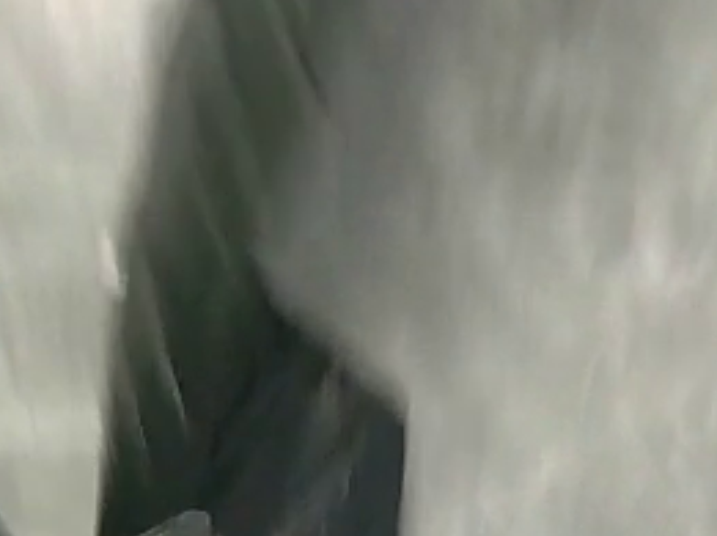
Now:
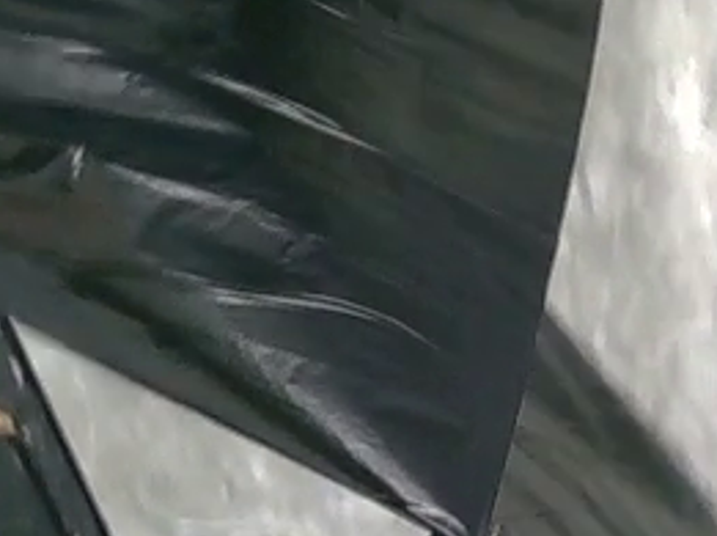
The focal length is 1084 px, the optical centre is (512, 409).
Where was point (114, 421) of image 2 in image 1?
out of view
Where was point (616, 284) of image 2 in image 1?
[695, 375]
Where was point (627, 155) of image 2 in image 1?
[681, 223]
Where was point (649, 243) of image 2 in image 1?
out of view
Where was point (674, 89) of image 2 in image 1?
out of view
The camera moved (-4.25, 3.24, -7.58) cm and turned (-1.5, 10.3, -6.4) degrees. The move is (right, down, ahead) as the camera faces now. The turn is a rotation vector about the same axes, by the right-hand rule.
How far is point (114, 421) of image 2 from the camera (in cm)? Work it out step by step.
Same point in image 1: out of view, so can't triangulate
Depth by eye: about 38.0 cm
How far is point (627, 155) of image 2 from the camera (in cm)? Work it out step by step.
Same point in image 1: (681, 223)
Lens distortion: small
With the camera's turn undone = (681, 223) rotated by (1.5, -10.3, 6.4) degrees = (507, 205)
Disparity in x = 507 - 627 = -120 px
Pixels from centre = 507 - 512 = -5 px
Depth = (focal length * move right - pixels from centre * move ahead) / disparity = (1084 * (-4.25) - (-5) * (-7.58)) / (-120) = (-4607 - 37.9) / (-120) = -4644.9 / (-120) = 38.7 cm
